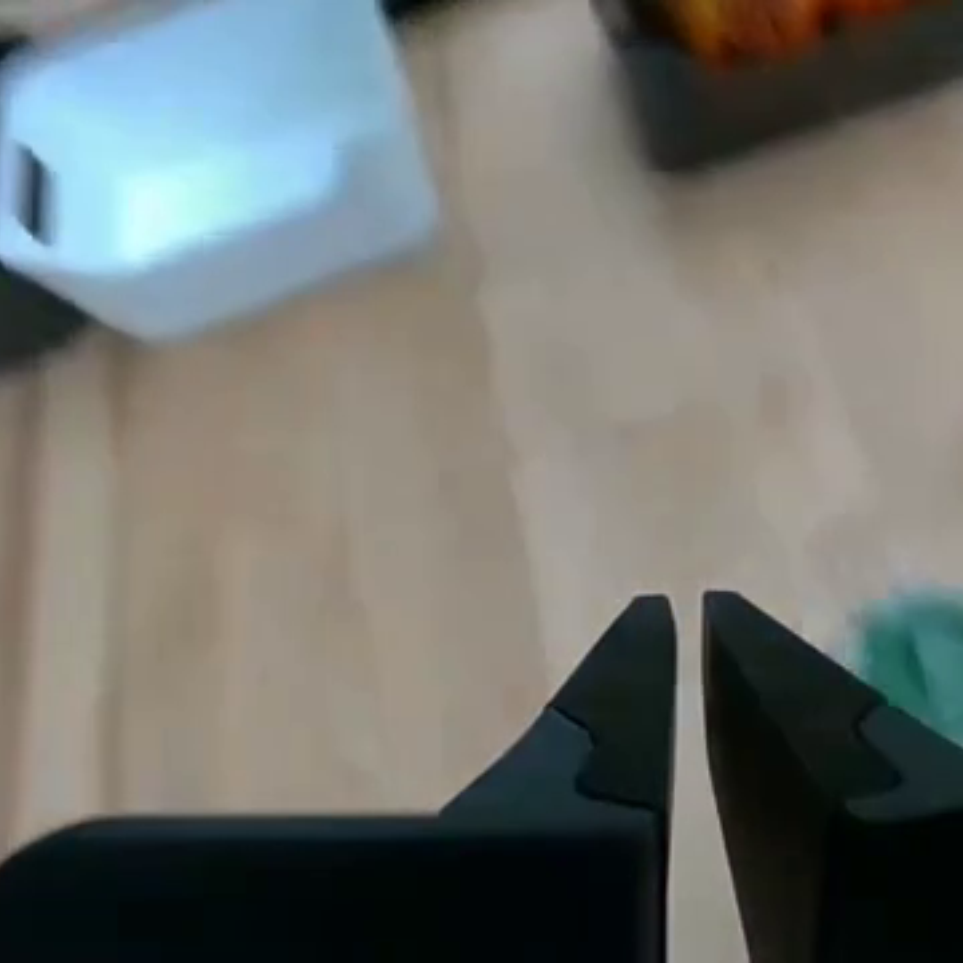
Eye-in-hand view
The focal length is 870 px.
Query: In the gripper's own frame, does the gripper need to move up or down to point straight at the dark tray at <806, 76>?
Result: up
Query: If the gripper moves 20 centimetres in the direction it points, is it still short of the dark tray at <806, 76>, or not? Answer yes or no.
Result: yes
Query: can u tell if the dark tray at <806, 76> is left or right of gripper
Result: right
